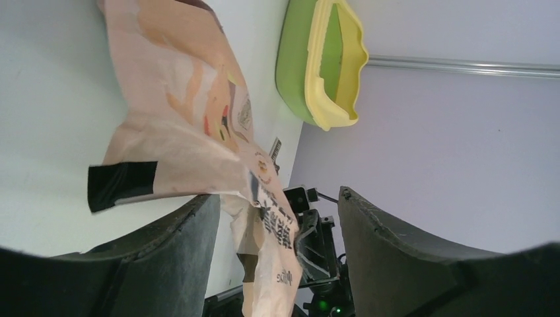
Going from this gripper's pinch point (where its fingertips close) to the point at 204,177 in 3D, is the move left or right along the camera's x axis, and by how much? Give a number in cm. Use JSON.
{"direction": "left", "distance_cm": 3.6}

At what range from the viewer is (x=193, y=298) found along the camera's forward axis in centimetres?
10.5

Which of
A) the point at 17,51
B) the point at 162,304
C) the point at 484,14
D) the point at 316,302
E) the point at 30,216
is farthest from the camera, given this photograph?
the point at 484,14

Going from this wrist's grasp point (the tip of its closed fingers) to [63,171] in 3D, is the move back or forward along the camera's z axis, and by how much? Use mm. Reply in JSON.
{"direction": "forward", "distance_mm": 58}

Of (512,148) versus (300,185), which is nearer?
(300,185)

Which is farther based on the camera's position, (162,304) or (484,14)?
(484,14)

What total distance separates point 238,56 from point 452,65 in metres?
0.732

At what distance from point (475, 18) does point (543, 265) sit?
86.2 cm

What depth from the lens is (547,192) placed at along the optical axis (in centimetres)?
72.7

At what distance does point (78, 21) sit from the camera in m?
0.200

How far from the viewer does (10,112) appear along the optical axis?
0.563ft

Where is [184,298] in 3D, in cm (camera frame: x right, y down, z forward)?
(-3.3, 4.7, 9.5)

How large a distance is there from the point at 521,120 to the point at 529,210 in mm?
249

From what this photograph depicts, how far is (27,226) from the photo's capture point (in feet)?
0.627

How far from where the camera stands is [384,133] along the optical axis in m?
0.874

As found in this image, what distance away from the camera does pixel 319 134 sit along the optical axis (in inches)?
36.40

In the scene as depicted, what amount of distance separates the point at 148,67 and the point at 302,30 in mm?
457

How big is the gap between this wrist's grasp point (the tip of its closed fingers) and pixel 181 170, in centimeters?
5.0

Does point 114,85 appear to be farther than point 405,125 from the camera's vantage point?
No

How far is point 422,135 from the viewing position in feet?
2.765

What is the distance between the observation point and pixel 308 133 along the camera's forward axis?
3.066 ft

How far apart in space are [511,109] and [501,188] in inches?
9.12

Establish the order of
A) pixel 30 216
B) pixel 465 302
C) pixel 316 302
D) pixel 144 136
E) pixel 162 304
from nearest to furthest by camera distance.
pixel 465 302
pixel 162 304
pixel 144 136
pixel 30 216
pixel 316 302

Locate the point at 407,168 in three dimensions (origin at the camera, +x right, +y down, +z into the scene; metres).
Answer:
(0.369, 0.025, 0.831)

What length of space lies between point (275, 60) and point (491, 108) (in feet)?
2.182

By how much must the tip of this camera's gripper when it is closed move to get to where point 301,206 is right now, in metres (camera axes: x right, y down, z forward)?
(0.033, 0.056, 0.300)

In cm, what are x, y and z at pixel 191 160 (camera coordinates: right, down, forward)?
(-4.3, 0.1, 13.7)
